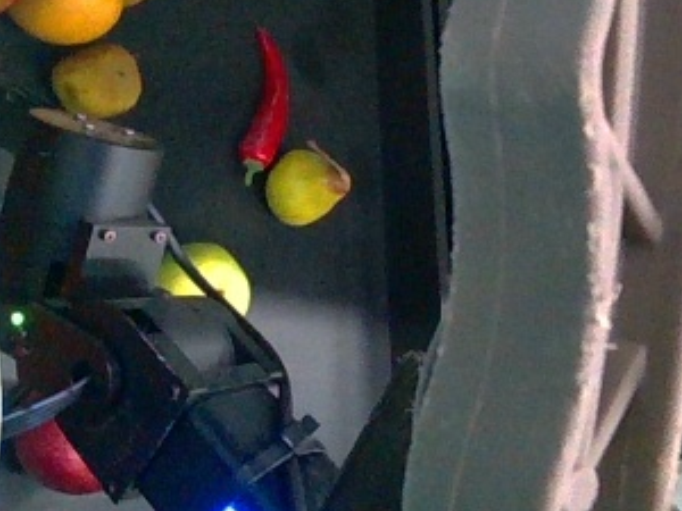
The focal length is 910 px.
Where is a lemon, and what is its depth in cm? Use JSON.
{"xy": [96, 82], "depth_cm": 63.9}
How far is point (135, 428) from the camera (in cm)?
33.4
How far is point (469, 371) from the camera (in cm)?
6.4
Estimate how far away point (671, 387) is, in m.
0.07
